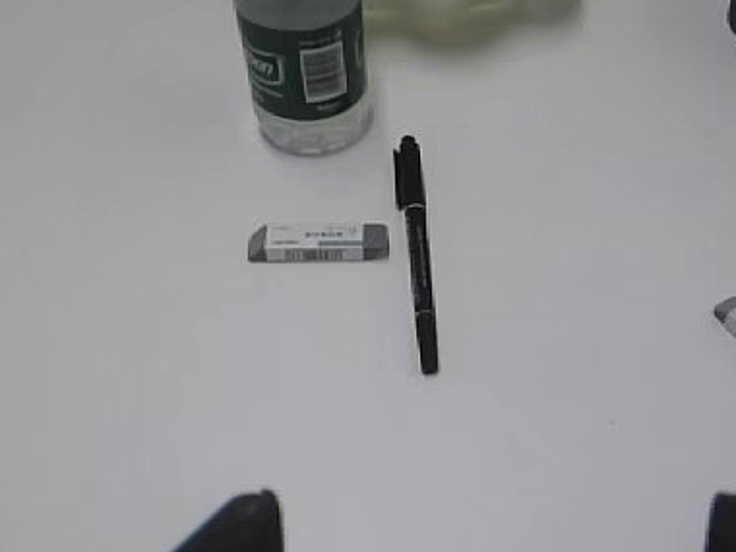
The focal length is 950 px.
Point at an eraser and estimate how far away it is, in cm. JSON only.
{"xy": [314, 243], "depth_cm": 44.1}
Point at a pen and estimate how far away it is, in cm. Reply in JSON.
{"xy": [419, 250], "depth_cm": 44.1}
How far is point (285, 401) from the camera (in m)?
0.401
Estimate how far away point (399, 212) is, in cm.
46.8
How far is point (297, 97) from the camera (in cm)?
45.4
